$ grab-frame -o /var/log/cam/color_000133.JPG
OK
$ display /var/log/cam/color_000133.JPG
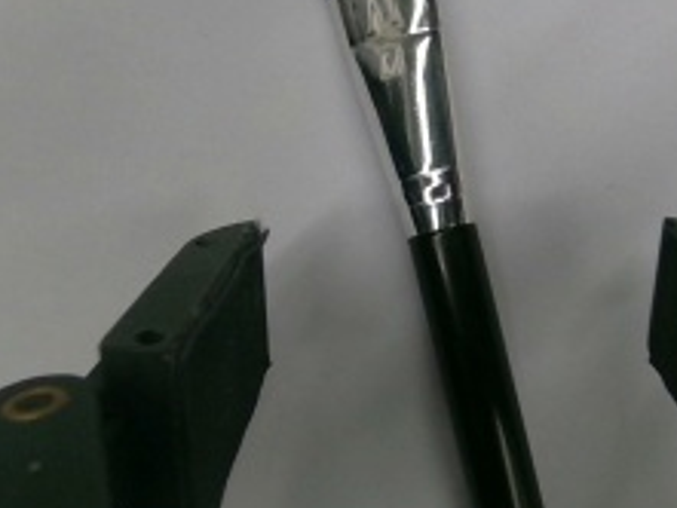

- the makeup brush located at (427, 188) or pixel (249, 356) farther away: makeup brush located at (427, 188)
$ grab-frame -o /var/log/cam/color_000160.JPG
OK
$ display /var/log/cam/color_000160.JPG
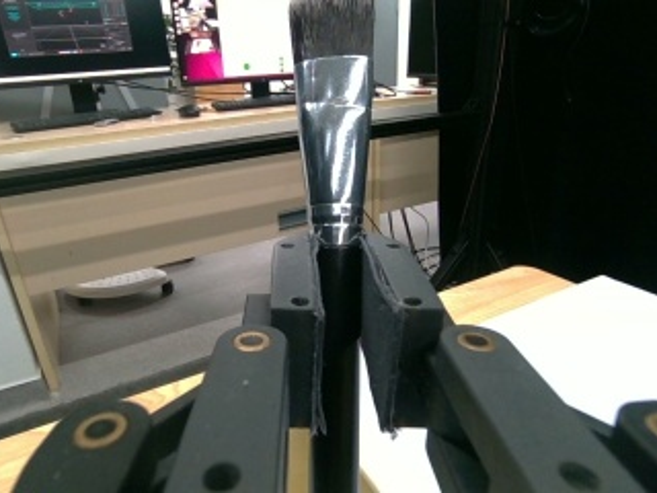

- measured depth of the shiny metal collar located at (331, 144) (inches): 4
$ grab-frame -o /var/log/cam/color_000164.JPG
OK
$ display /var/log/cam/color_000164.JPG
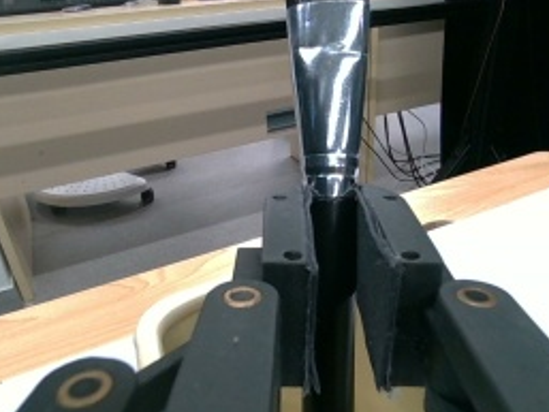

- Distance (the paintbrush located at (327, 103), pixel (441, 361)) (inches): 2
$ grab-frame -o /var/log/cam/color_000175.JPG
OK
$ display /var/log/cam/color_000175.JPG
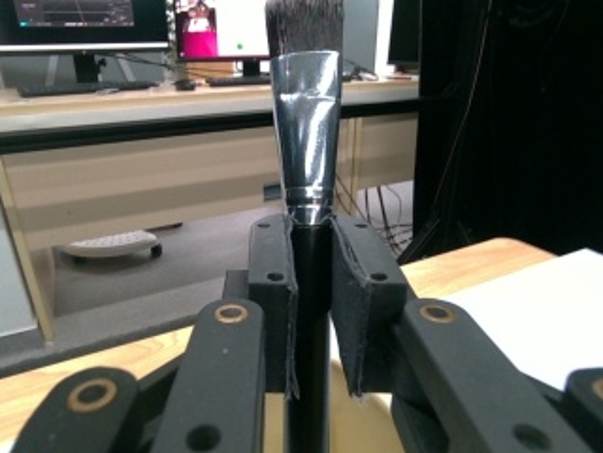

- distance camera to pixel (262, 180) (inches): 57
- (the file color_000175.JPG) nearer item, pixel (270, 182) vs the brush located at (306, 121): brush located at (306, 121)
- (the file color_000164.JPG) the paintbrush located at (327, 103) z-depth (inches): 4
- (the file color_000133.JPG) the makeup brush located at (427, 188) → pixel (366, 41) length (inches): 1
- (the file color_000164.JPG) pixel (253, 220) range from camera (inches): 65
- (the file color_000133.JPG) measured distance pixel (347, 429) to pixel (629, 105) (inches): 3
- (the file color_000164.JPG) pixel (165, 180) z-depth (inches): 80
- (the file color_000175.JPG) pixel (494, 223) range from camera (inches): 61
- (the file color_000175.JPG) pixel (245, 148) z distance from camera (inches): 54
